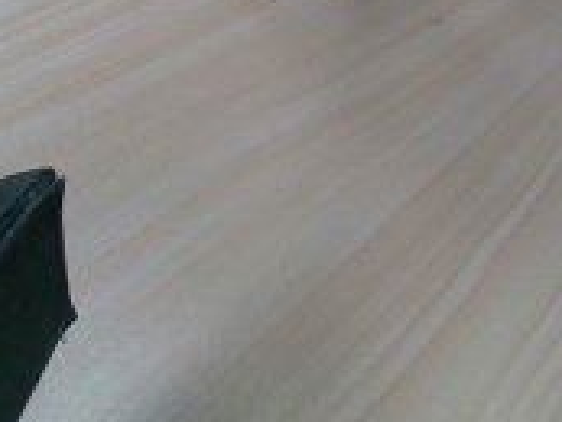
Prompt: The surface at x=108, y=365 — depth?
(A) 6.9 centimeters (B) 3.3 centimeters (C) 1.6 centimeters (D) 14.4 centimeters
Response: D

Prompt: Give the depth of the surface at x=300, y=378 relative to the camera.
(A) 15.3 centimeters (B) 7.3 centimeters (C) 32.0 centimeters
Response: A

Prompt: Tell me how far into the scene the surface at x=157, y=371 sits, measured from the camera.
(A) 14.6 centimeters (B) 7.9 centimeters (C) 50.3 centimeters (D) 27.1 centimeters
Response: A

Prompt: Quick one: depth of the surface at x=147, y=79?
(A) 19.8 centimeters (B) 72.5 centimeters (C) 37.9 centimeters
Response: A

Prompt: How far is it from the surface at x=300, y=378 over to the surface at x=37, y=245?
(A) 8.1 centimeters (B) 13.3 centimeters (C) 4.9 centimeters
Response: A

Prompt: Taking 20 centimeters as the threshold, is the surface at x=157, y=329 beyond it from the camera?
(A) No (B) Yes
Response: A

